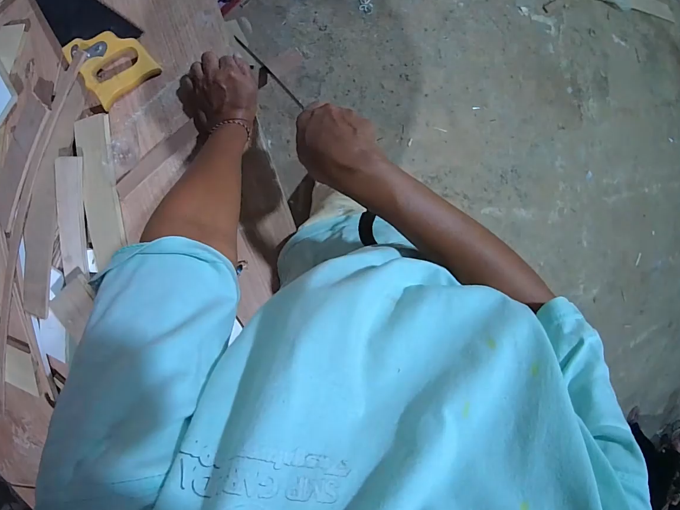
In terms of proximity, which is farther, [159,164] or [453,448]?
[159,164]

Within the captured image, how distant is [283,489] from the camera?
12.8 cm

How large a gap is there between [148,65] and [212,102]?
0.121 metres

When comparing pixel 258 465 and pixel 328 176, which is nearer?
pixel 258 465

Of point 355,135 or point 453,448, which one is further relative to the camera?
point 355,135

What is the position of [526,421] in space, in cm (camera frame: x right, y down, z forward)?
(10.9, 9.2, 17.2)

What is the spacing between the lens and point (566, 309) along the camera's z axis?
234 mm

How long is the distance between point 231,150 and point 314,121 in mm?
90

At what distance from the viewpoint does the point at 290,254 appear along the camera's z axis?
1.446 ft

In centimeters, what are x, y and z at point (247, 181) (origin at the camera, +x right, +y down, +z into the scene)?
(-11.8, -9.6, 45.5)

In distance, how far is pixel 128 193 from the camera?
1.454ft

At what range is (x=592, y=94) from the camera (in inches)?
45.66

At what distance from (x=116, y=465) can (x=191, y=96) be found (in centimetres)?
43.1

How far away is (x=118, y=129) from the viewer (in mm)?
414

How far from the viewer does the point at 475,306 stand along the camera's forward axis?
0.759 ft

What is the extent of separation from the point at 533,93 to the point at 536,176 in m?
0.327

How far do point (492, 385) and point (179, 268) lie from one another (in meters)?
0.196

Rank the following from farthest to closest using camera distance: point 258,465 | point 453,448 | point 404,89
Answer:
point 404,89, point 453,448, point 258,465

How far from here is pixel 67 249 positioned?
435mm

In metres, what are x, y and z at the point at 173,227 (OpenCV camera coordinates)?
(-0.114, -0.020, 0.232)

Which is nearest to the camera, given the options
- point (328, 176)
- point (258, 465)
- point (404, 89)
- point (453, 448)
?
point (258, 465)

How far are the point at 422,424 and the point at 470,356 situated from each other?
0.057 metres

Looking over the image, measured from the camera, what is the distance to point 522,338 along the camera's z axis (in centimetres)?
20.9
